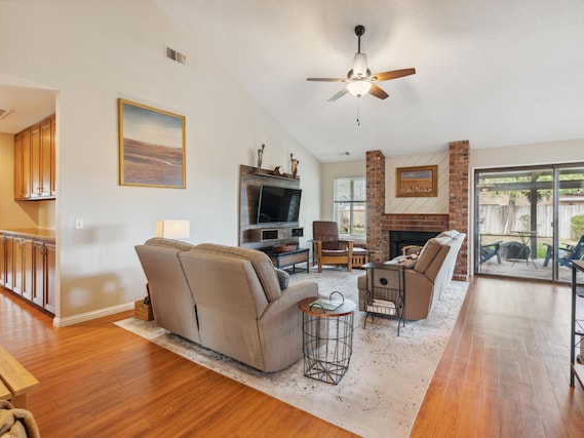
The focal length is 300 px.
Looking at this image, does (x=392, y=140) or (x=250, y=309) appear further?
(x=392, y=140)

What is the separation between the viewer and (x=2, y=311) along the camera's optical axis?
390cm

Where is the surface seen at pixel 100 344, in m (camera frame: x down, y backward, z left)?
(1.20, -2.98, 1.83)

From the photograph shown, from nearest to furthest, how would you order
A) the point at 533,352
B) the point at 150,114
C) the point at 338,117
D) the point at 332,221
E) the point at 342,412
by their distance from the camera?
the point at 342,412, the point at 533,352, the point at 150,114, the point at 338,117, the point at 332,221

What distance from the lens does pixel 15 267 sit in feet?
14.6

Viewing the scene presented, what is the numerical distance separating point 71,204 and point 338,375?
331 cm

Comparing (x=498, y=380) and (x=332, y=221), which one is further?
(x=332, y=221)

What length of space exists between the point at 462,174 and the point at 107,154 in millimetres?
5931

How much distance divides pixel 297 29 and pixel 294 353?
12.6 ft

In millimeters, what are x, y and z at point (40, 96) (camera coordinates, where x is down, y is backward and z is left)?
(-1393, -3568, 2857)

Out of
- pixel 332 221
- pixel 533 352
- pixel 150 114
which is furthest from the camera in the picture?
pixel 332 221

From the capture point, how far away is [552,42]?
330 centimetres

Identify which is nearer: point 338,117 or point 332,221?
point 338,117

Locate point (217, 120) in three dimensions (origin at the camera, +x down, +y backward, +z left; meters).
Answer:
(-1.63, -5.05, 1.23)

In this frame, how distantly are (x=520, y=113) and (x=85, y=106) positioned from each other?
20.0ft

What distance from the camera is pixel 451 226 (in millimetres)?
5883

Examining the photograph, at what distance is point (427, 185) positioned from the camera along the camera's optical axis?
6433mm

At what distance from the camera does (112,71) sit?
12.3ft

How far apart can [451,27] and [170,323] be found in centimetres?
441

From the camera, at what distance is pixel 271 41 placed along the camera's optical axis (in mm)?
4235

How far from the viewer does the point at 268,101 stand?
5.74 m

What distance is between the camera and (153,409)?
1985 millimetres

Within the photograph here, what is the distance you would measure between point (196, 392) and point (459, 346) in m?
2.40
